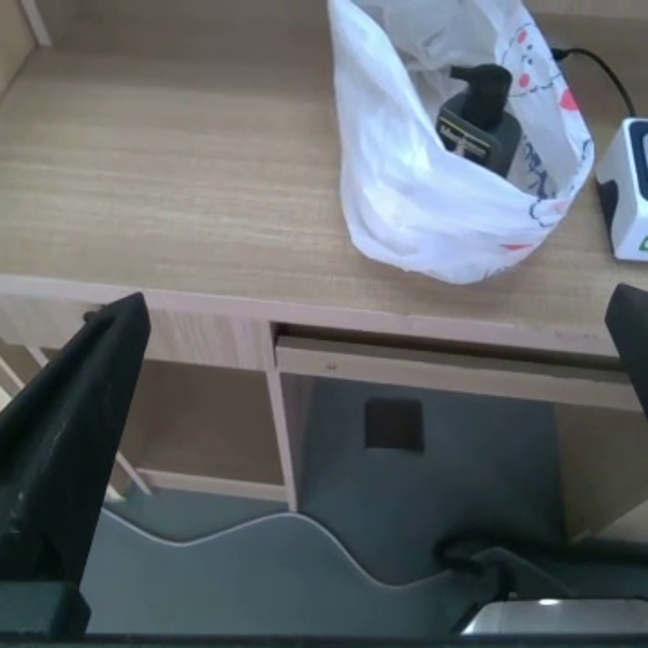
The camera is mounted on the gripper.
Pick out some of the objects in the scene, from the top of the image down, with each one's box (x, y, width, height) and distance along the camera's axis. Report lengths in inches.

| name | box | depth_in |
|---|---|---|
| white plastic bag | [328, 0, 266, 284] | 17.2 |
| black plastic bottle | [437, 65, 85, 111] | 18.0 |

